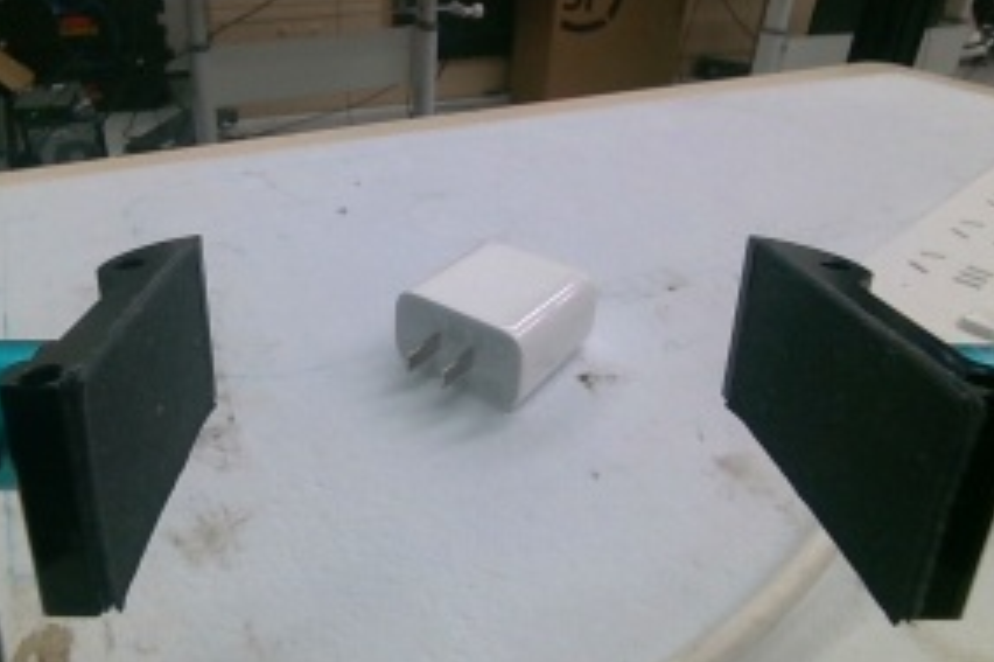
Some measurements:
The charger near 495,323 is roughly 5.6 cm across.
